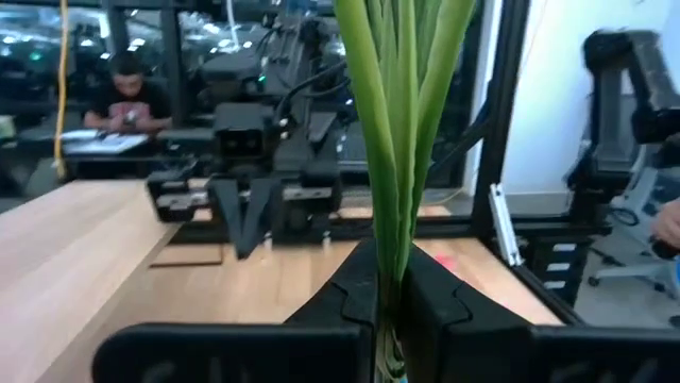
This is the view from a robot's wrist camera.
- the spot at [451, 61] z distance from camera: 8 centimetres
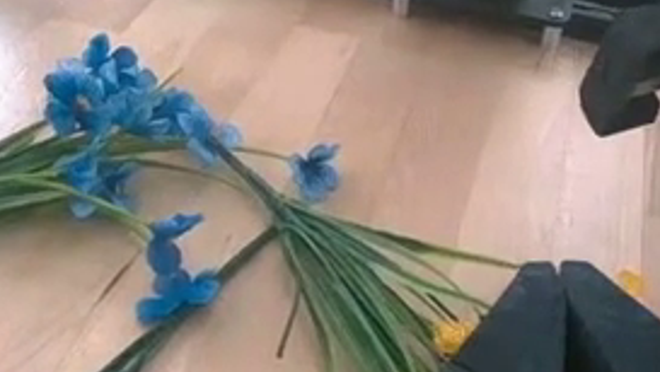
- the spot at [226, 339] z distance from camera: 35 centimetres
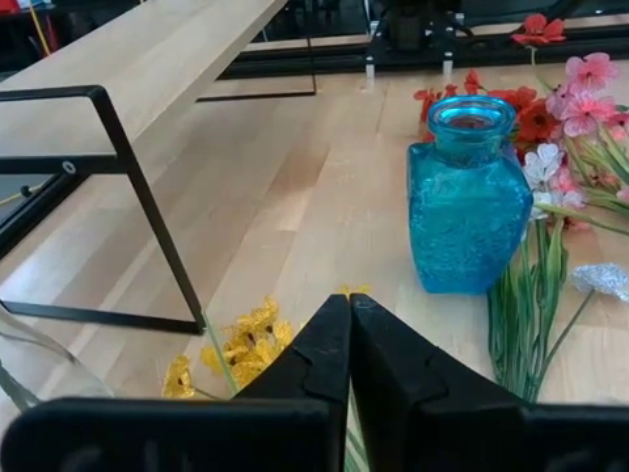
- the spot at [361, 376] z distance from camera: 9 centimetres
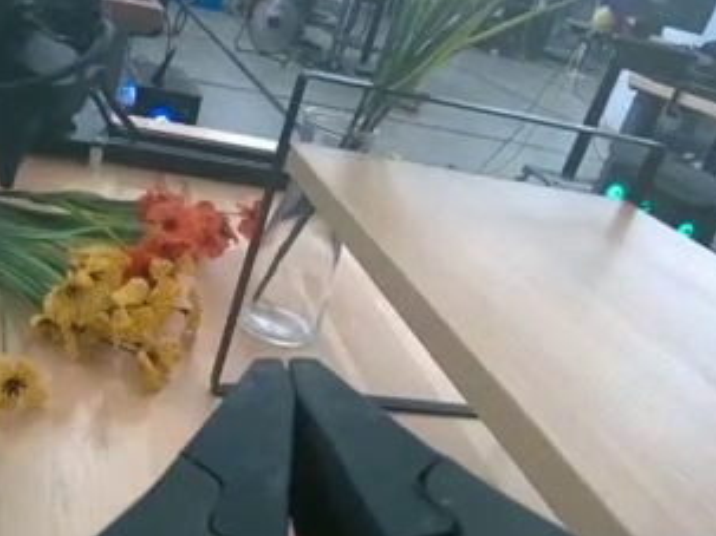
- the spot at [433, 208] z distance from camera: 32 centimetres
